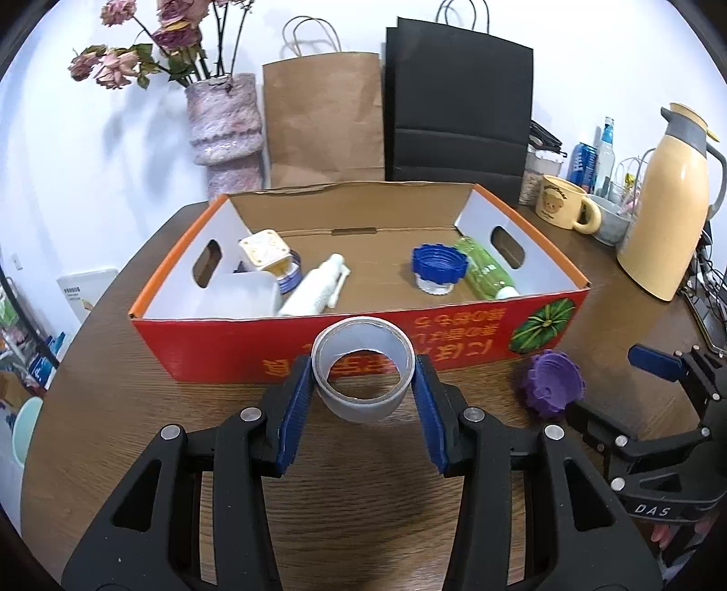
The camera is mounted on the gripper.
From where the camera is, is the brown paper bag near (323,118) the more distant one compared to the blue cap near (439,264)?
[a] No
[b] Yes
b
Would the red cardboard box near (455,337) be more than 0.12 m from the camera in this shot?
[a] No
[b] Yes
b
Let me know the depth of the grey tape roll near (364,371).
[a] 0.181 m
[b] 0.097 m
a
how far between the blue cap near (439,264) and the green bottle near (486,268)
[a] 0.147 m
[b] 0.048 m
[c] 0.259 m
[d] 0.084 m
b
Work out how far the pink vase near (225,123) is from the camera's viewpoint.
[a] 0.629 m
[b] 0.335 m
b
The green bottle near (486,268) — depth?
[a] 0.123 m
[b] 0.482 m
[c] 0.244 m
c
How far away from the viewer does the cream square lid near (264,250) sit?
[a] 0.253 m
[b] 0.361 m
a
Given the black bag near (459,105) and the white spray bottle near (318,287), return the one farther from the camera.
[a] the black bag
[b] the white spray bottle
a
